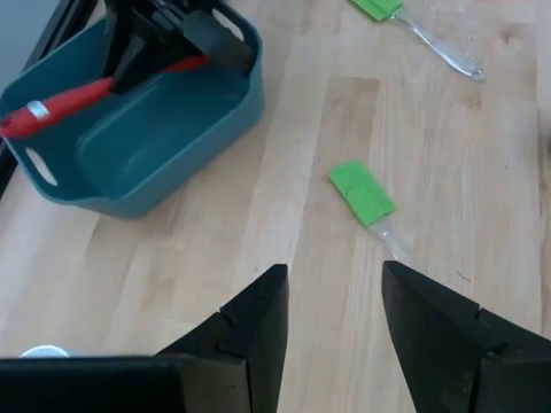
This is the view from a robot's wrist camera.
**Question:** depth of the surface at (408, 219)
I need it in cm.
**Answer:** That's 29.6 centimetres.

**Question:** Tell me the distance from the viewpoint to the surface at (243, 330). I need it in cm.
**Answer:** About 6.6 centimetres.

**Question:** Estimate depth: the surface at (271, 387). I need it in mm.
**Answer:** That's 78 millimetres.

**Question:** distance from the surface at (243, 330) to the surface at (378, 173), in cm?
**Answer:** I get 27.1 centimetres.

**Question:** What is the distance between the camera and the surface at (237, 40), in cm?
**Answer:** It's about 26.0 centimetres away.

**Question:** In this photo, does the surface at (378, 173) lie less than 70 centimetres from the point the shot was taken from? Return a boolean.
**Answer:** True

